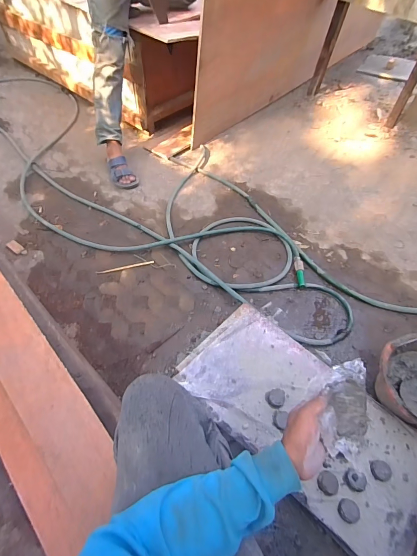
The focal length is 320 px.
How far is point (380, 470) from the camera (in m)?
0.753
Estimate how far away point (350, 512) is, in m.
0.708
